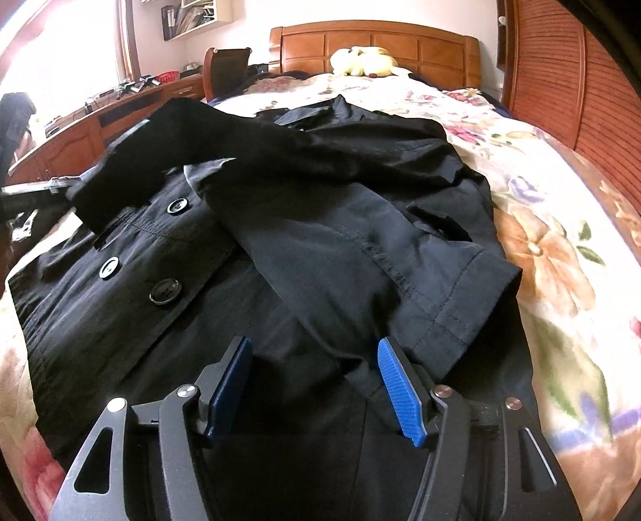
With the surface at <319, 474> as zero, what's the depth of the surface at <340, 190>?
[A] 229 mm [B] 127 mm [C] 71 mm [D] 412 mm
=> [B] 127 mm
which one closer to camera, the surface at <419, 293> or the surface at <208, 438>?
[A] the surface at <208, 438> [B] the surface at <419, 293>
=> [A] the surface at <208, 438>
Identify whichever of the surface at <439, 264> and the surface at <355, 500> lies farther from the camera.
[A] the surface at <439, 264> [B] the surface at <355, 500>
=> [A] the surface at <439, 264>
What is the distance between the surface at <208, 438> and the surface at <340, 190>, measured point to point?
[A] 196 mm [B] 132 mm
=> [A] 196 mm
